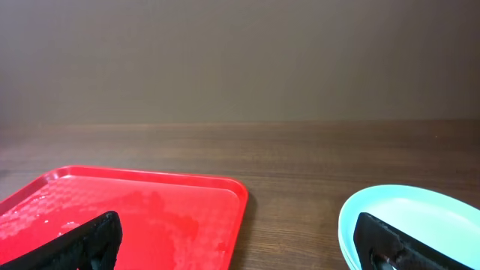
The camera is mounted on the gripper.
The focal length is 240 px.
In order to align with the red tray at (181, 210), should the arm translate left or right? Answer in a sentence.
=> Relative to the end effector, the red tray at (181, 210) falls on the left.
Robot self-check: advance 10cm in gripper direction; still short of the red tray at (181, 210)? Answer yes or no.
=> Yes
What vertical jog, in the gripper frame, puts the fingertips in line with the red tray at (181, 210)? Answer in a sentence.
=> For the arm to point straight at the red tray at (181, 210), its up/down shift in gripper coordinates is 18.6cm down.
